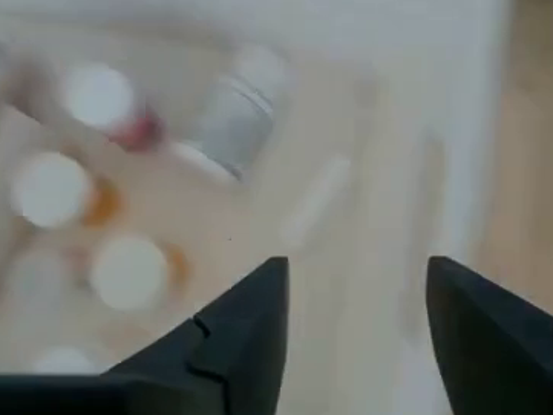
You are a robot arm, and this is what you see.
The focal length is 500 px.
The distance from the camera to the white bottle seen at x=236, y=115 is 36.0 centimeters.
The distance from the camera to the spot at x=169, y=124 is 38.2 centimeters.
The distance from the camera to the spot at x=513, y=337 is 6.7 centimeters.
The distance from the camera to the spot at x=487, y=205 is 37.2 centimeters.
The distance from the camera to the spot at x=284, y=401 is 35.4 centimeters.
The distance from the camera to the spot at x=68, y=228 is 37.0 centimeters.
